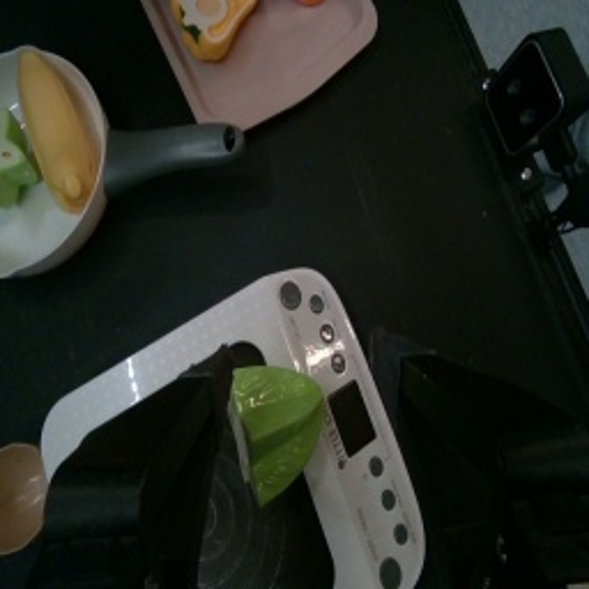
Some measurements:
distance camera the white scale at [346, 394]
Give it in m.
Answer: About 0.210 meters.
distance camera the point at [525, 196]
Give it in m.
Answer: About 0.255 meters.
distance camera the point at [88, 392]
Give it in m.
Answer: About 0.207 meters.
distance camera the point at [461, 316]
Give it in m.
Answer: About 0.245 meters.
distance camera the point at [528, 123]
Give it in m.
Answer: About 0.239 meters.
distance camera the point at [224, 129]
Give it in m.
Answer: About 0.227 meters.
